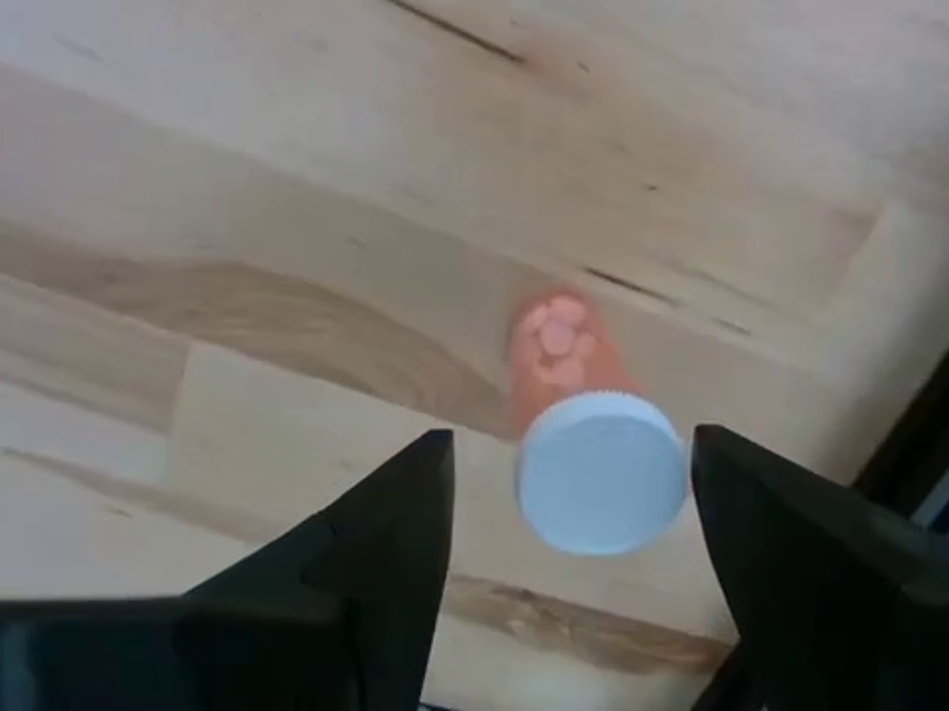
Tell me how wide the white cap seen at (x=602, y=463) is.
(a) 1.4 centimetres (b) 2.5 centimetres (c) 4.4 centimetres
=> (b)
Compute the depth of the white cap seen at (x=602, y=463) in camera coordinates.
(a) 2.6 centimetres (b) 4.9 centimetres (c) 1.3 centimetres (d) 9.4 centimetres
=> (d)
